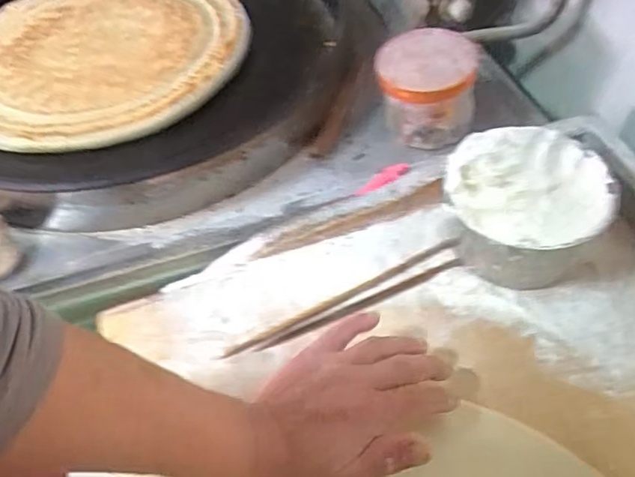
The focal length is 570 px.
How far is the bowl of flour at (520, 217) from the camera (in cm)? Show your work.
Edge pixels: (444, 196), (619, 196)
Actual size ≈ 15.0 cm
Size in pixels = 619 − 444 = 175 px
Distance from the camera = focal length × actual size / size in pixels = 570 × 15.0 / 175 = 48.9 cm
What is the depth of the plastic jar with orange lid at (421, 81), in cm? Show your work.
Edge pixels: (427, 28), (427, 150)
Actual size ≈ 12.7 cm
Size in pixels = 150 − 28 = 122 px
Distance from the camera = focal length × actual size / size in pixels = 570 × 12.7 / 122 = 59.3 cm
